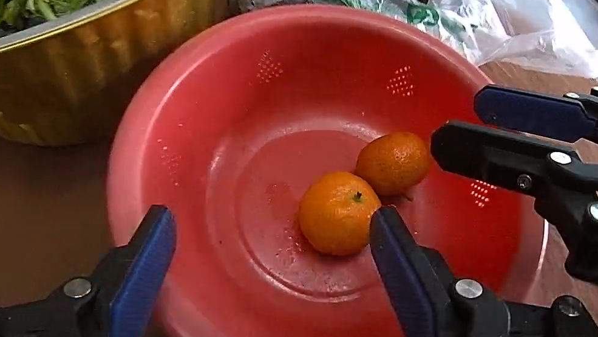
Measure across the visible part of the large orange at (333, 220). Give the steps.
Real size ≈ 3.9 cm
Edge pixels: (323, 253), (350, 173)
Size in pixels = √((350 - 323)² + (253 - 173)²) = 84 px
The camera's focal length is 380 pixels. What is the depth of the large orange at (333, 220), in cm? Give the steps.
Distance from the camera = focal length × real size / size in pixels = 380 × 3.9 / 84 = 17.6 cm
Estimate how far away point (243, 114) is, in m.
0.210
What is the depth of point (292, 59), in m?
0.213
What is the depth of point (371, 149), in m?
0.186
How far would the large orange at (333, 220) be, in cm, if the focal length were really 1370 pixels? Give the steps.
Distance from the camera = focal length × real size / size in pixels = 1370 × 3.9 / 84 = 63.6 cm
